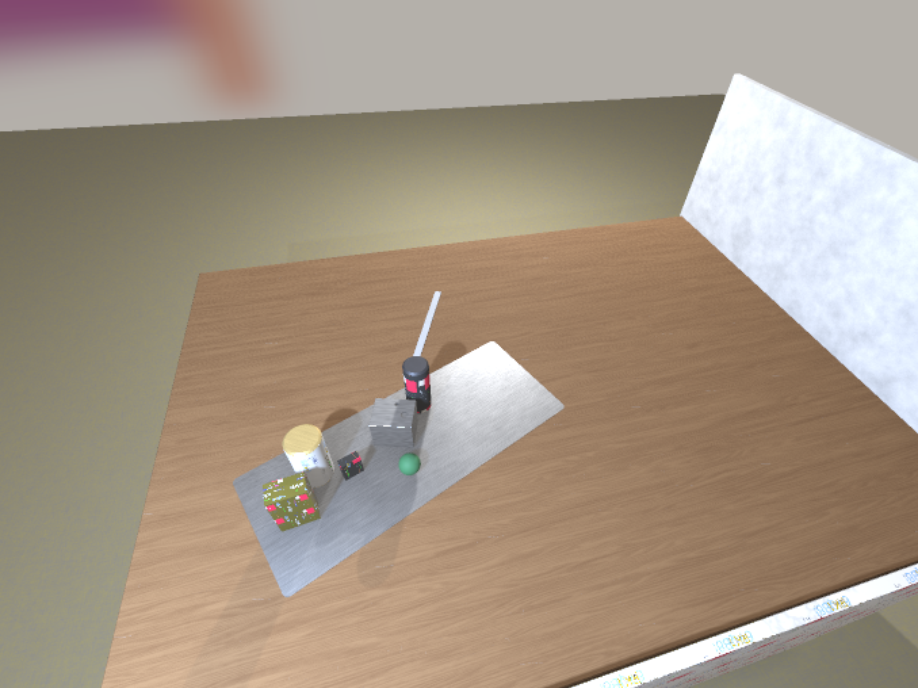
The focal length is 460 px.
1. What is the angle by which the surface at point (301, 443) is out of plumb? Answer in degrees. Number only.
90
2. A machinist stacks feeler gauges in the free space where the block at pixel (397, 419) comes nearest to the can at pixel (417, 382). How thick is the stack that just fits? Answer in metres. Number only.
0.015
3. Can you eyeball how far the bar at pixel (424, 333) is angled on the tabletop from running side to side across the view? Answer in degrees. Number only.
80
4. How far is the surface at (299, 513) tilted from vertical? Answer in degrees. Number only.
0
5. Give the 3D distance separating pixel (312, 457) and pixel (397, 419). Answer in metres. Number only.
0.171
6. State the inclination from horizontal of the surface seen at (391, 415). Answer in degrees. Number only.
0
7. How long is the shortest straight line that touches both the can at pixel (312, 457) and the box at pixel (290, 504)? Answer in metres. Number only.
0.022
